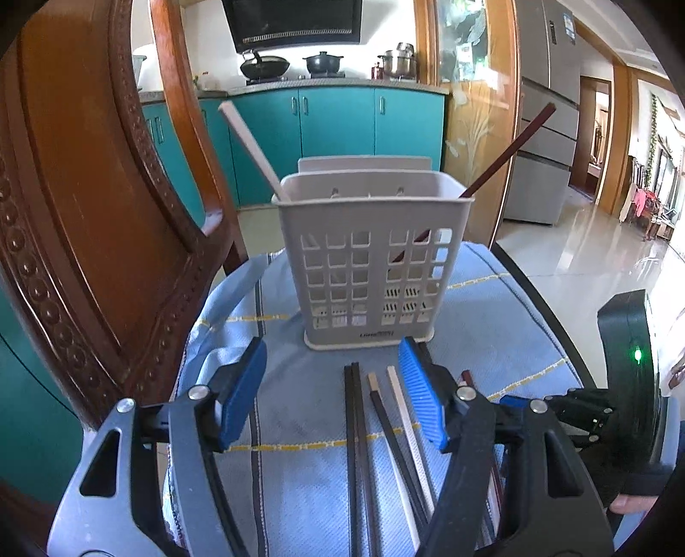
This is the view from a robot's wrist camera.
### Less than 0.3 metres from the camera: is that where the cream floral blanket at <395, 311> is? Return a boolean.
I don't see any cream floral blanket in this image.

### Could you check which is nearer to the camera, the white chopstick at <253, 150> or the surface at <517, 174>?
The white chopstick at <253, 150>, it seems.

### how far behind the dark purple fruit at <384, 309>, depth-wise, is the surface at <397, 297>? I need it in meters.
I can't answer that: there isn't a dark purple fruit in the photo.

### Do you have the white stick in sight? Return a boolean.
true

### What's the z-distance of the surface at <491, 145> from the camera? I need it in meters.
Its depth is about 0.918 metres.

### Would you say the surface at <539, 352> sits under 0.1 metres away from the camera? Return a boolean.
false

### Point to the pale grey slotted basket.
<373, 257>

